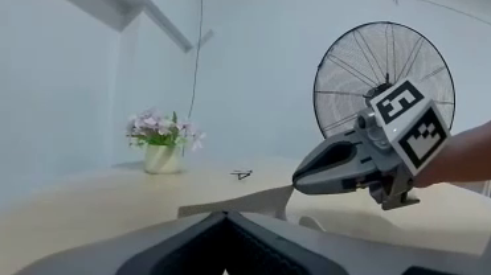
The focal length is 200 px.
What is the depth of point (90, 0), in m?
0.70
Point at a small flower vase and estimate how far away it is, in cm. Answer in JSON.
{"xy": [162, 159], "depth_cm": 52.4}
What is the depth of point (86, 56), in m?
0.73
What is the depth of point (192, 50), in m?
1.60
